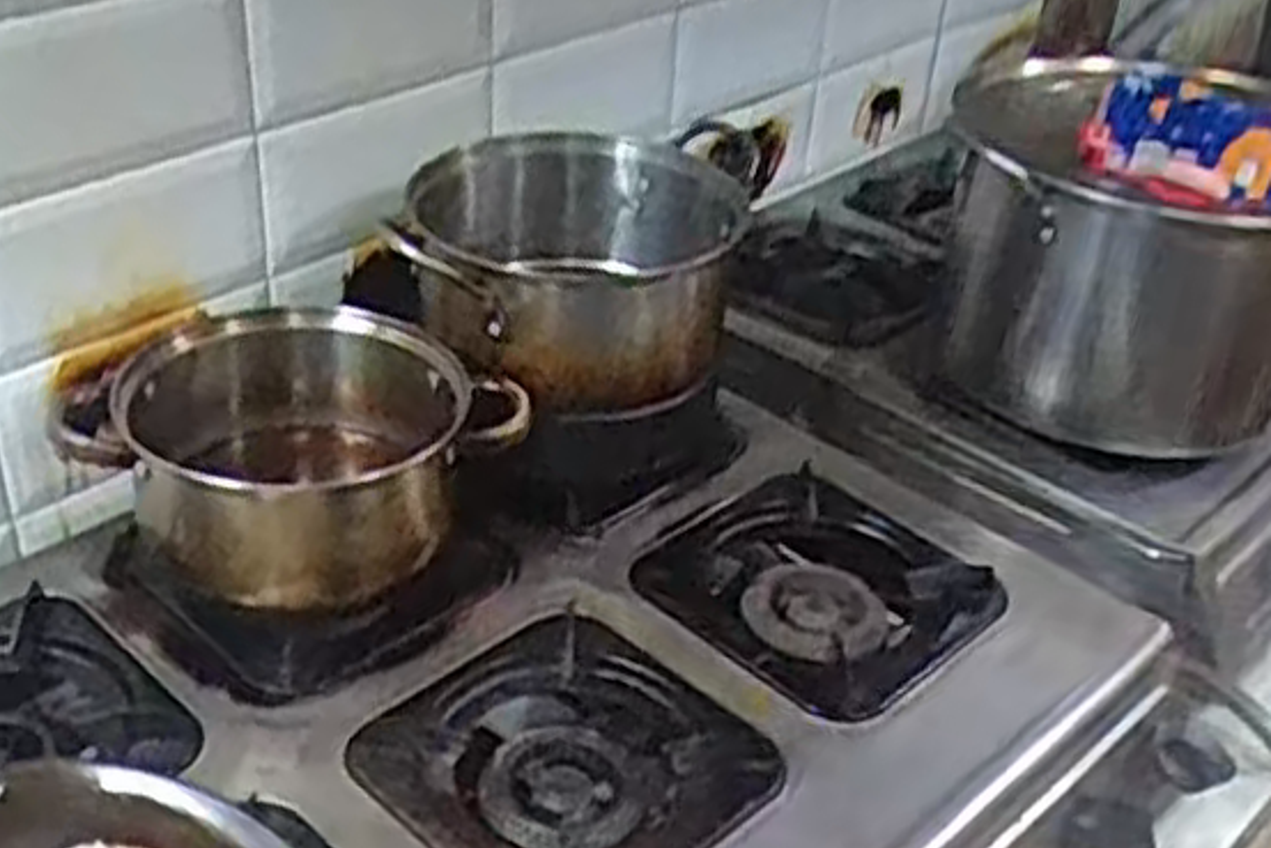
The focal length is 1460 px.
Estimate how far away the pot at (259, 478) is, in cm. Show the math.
Edges: (48, 426), (530, 426)
True span ≈ 27.4 cm
Span in pixels = 530 − 48 = 482 px
Distance from the camera = focal length × true span ÷ span in pixels = 1460 × 27.4 ÷ 482 = 83.0 cm
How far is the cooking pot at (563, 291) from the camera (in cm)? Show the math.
Edges: (378, 232), (746, 229)
True span ≈ 23.6 cm
Span in pixels = √((746 − 378)² + (232 − 229)²) = 368 px
Distance from the camera = focal length × true span ÷ span in pixels = 1460 × 23.6 ÷ 368 = 93.6 cm
